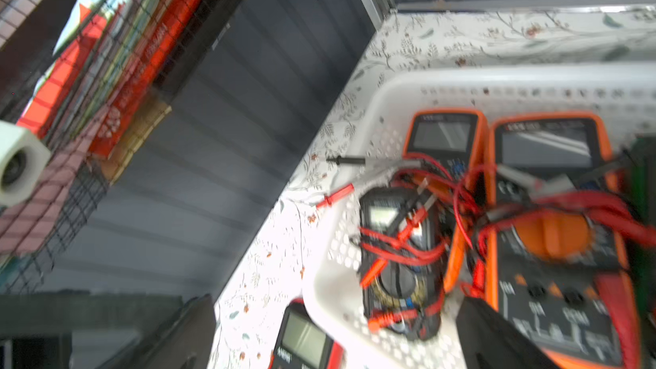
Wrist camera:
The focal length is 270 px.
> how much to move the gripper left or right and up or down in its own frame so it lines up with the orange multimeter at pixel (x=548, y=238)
right 15.3 centimetres, down 4.9 centimetres
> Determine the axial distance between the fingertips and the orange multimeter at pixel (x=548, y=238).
roughly 9.0 centimetres
